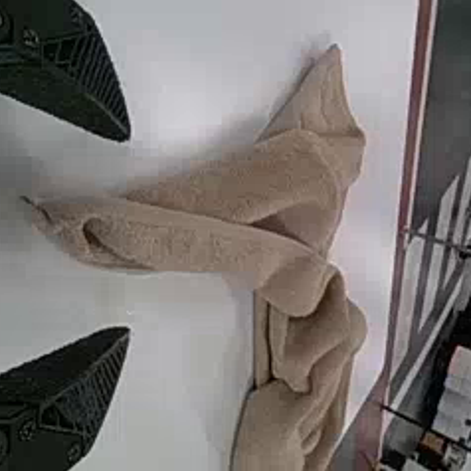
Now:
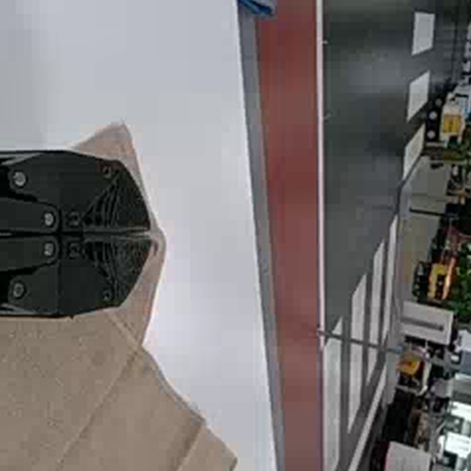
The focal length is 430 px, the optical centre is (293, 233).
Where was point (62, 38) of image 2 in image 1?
out of view
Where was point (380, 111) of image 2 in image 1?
out of view
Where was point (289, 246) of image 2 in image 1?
hidden
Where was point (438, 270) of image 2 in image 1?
out of view
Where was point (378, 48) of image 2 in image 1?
out of view
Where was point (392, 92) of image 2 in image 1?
out of view
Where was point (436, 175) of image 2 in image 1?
out of view
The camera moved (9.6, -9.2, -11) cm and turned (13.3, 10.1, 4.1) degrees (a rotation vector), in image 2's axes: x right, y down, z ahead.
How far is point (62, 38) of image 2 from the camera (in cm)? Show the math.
Match in image 1: out of view, so can't triangulate
Estimated depth ≈ 33.8 cm
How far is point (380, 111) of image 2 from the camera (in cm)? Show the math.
Match in image 1: out of view, so can't triangulate
Estimated depth ≈ 488.0 cm
